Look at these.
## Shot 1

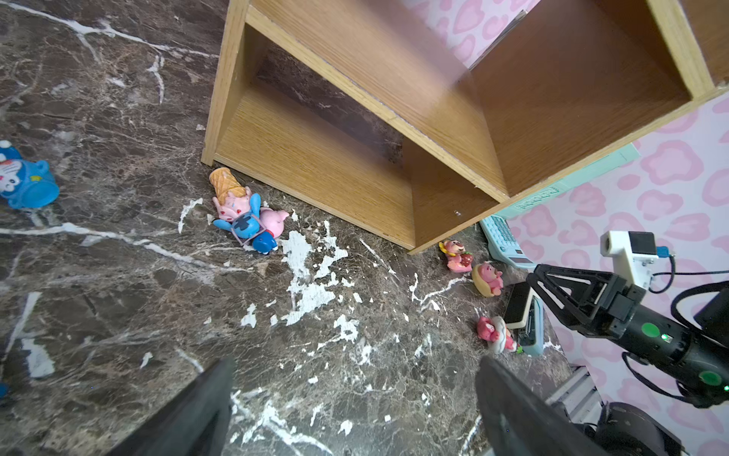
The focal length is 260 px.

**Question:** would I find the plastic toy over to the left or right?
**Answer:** right

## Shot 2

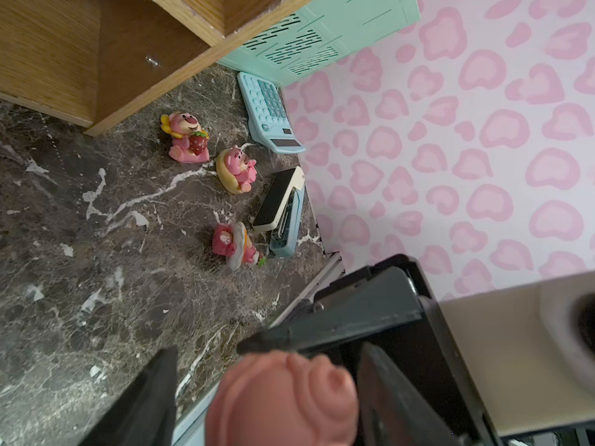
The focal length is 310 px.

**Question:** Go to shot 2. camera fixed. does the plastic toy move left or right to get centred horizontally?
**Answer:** right

